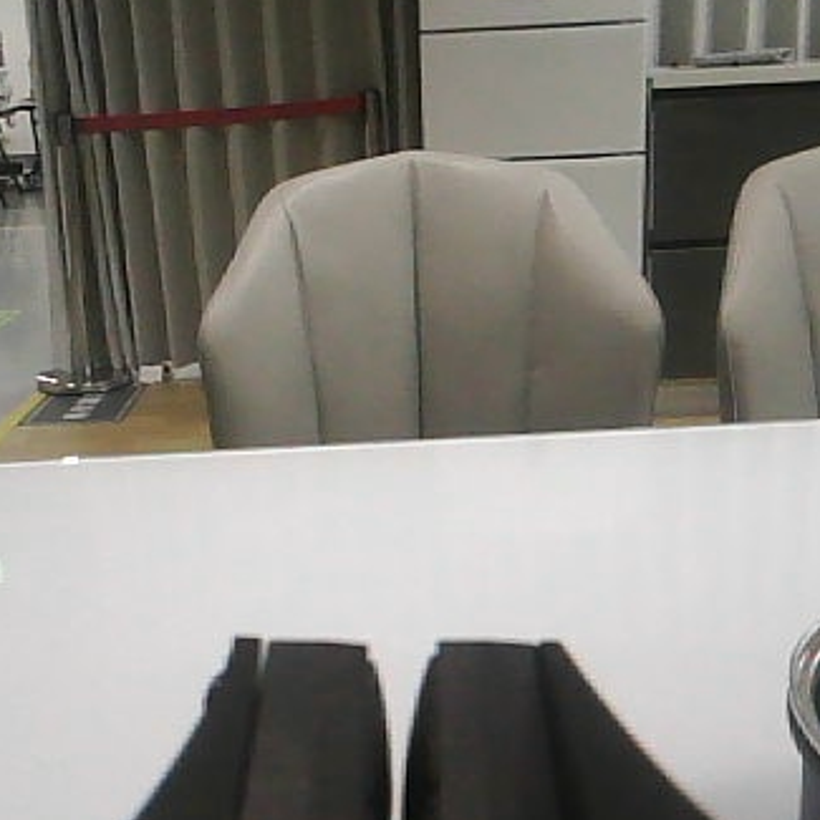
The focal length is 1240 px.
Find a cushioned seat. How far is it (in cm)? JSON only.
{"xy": [412, 291], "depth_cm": 128.2}
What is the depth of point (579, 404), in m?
1.23
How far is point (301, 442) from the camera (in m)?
1.22
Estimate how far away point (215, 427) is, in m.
1.18
